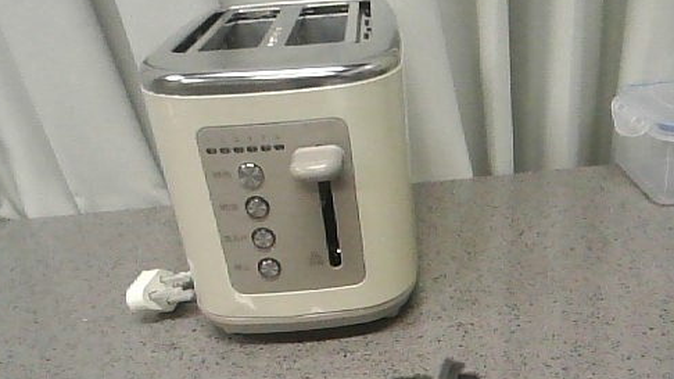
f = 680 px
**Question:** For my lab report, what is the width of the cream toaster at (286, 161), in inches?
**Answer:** 5.5 inches

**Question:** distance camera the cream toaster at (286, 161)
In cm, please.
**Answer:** 38.2 centimetres

